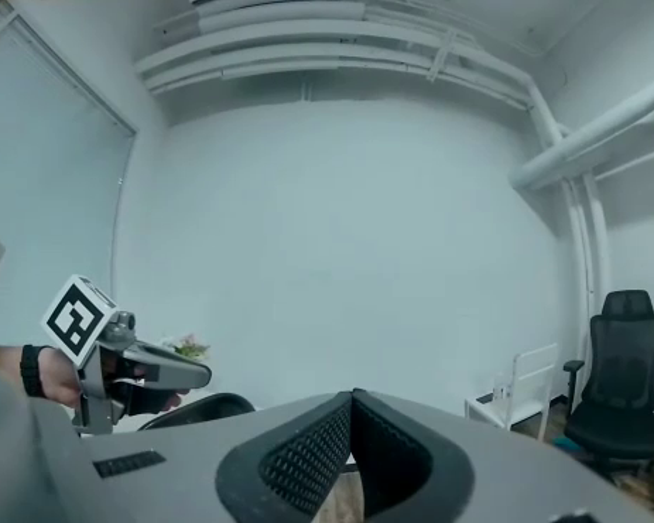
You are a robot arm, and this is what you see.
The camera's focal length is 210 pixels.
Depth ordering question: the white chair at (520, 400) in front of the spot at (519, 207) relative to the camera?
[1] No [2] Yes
2
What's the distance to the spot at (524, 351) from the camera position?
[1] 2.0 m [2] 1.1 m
2
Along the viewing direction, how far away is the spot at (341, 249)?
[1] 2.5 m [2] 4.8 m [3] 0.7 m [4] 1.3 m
4
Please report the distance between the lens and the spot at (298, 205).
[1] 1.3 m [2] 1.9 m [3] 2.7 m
1
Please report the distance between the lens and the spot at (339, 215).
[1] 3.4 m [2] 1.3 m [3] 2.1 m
2
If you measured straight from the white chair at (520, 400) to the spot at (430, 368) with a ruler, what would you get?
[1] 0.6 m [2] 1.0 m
1
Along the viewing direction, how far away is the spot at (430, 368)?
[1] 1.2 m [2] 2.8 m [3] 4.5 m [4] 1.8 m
1
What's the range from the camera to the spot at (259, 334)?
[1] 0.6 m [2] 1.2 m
2
